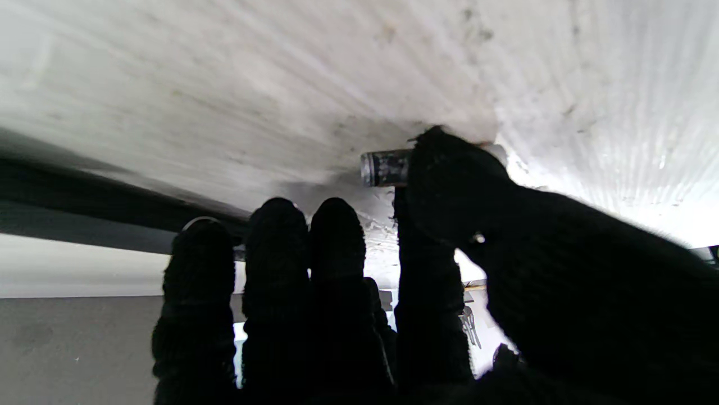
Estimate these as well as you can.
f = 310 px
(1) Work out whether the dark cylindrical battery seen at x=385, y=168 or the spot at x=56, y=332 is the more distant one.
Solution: Farther: the spot at x=56, y=332
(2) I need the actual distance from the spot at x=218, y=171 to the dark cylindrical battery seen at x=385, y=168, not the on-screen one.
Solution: approx 50 millimetres
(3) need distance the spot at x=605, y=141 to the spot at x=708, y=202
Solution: roughly 185 millimetres
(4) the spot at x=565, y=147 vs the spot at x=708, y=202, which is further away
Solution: The spot at x=708, y=202, I'd say.
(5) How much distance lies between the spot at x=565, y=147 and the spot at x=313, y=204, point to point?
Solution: 93 millimetres or so.
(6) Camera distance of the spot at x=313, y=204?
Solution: Roughly 129 millimetres from the viewpoint.
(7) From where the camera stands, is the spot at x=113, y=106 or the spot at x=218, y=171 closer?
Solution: Looks like the spot at x=113, y=106.
